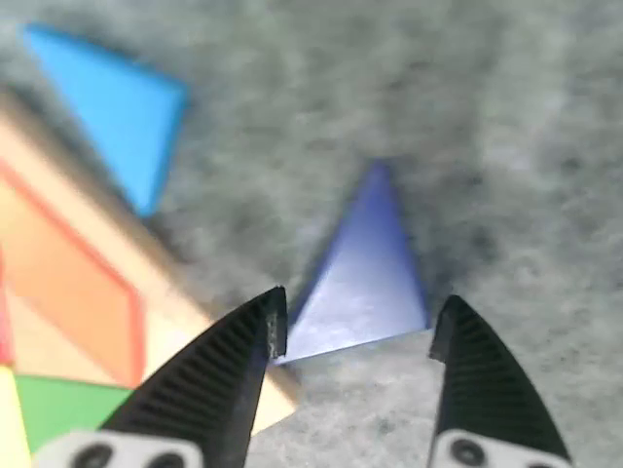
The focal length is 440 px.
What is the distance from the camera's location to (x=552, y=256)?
0.113 meters

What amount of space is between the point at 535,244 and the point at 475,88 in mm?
43

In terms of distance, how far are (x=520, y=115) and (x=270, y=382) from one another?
94mm

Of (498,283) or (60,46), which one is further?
(498,283)

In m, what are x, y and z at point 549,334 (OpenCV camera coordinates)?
(0.067, 0.029, 0.122)

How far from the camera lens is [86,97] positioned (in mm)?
100

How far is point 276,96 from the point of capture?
0.104m

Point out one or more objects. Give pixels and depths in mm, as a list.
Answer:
- light blue triangle [115, 106]: 100 mm
- dark blue triangle [365, 271]: 115 mm

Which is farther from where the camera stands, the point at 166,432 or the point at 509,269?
the point at 509,269

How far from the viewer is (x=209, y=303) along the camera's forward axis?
4.95 inches

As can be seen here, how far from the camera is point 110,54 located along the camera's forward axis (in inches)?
4.01

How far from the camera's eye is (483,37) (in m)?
0.095

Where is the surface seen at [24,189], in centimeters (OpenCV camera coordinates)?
(-6.9, -1.0, 10.9)

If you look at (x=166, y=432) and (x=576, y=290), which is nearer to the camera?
(x=166, y=432)

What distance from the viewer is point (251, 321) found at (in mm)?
107

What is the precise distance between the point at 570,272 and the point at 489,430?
57mm

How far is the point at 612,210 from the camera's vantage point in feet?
0.351
